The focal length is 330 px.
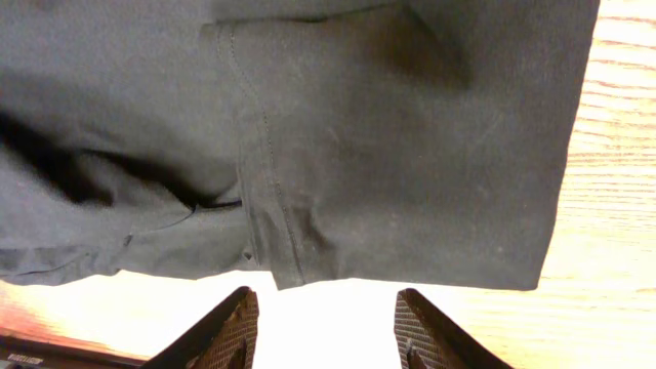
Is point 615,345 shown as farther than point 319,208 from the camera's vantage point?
Yes

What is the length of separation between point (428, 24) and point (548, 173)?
10.6cm

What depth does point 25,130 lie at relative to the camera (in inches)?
9.01

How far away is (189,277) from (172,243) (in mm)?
36

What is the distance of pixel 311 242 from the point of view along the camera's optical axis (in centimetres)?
22.6

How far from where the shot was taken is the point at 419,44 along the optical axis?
6.43 inches

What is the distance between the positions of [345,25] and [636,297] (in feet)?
0.83

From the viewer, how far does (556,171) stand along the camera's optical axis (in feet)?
0.60

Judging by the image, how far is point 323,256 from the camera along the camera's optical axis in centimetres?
23.1

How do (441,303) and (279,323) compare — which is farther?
(279,323)

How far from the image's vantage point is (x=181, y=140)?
0.22 m

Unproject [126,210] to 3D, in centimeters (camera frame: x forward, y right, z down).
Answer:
(23.1, -13.9, 1.9)

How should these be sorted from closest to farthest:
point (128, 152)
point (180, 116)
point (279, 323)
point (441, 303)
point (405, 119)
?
point (405, 119), point (180, 116), point (128, 152), point (441, 303), point (279, 323)

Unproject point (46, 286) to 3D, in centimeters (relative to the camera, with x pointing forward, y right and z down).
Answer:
(34.6, -29.3, 10.9)

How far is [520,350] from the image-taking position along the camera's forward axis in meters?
0.26

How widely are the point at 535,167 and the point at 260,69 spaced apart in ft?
0.53

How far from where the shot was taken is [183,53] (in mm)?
186

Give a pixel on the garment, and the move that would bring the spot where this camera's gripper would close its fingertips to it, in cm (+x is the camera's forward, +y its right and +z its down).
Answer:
(390, 154), offset (9.7, 3.8, -5.1)
